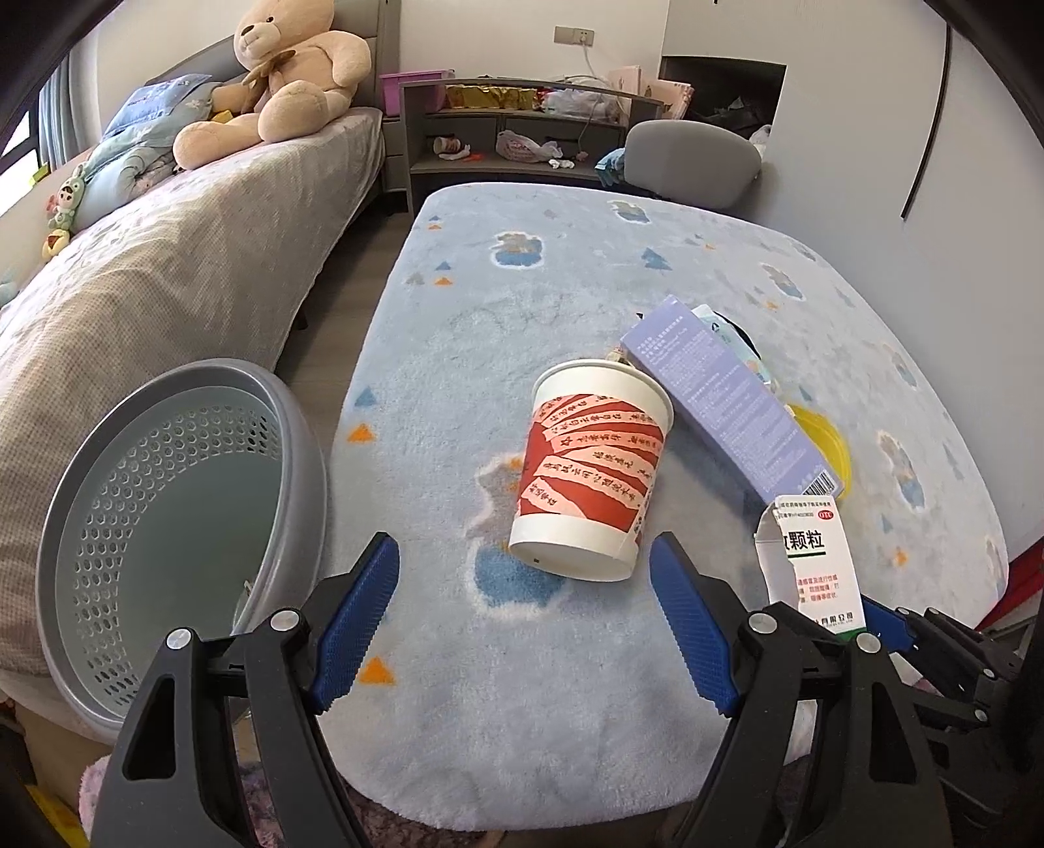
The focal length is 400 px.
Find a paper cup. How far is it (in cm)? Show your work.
Pixel: (603, 419)
Opposite edges: (525, 458), (654, 479)
Span in the image = √((654 - 525)² + (479 - 458)²) = 131 px
Actual span ≈ 5.5 cm
Depth = focal length · actual span / span in the image = 400 · 5.5 / 131 = 16.8 cm
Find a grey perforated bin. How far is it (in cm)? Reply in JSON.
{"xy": [186, 513], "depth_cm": 27.2}
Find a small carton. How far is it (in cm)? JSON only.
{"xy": [716, 393], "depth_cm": 19.7}
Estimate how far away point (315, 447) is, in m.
0.194
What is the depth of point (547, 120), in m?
1.142
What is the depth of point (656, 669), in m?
0.156
